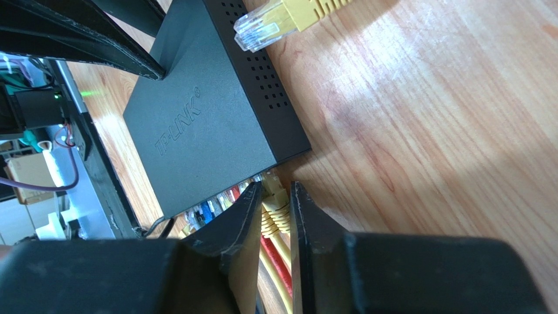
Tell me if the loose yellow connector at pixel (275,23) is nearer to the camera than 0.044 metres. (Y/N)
N
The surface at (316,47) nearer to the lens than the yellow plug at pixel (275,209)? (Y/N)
Y
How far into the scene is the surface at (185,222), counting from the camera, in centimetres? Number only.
26.4
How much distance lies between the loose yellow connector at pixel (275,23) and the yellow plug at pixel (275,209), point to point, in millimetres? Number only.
89
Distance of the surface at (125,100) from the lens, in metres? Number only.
0.301
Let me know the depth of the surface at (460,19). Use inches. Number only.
3.3
